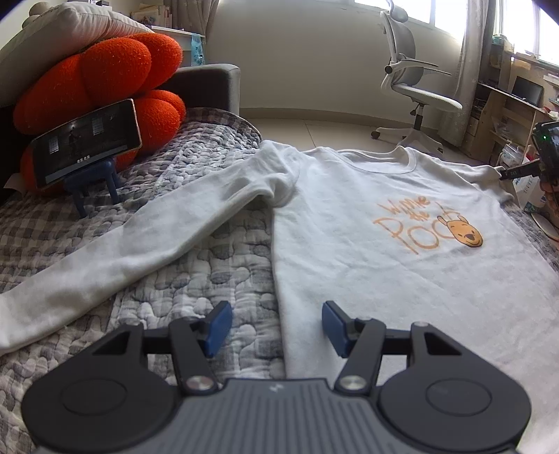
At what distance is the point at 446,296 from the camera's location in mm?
175

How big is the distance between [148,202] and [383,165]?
322mm

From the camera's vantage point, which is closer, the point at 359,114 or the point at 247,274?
the point at 247,274

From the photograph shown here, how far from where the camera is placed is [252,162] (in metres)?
0.28

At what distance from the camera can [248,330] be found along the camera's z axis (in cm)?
15.4

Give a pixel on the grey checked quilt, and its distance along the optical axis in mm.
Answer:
(210, 279), 186 mm

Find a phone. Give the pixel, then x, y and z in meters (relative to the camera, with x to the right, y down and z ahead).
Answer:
[87,143], at (-0.245, -0.113, 0.257)

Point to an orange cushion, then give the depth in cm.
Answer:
(115, 70), 27.8 cm

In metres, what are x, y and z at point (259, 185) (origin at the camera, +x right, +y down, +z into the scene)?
(-0.018, -0.037, 0.233)

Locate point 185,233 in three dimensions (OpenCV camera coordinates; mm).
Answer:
(-82, 5, 218)

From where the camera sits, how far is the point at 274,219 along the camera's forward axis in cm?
23.1

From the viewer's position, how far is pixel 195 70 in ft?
1.72

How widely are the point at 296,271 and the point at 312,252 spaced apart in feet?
0.09

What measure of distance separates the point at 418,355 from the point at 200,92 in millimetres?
650

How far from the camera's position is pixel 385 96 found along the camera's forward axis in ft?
6.23

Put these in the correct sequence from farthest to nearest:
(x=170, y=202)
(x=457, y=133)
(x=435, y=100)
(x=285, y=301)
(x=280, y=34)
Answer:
(x=457, y=133) → (x=280, y=34) → (x=435, y=100) → (x=170, y=202) → (x=285, y=301)

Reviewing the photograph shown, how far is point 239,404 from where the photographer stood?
49mm

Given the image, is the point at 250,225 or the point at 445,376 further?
the point at 250,225

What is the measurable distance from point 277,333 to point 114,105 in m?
0.34

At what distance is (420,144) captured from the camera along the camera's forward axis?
1.65 m
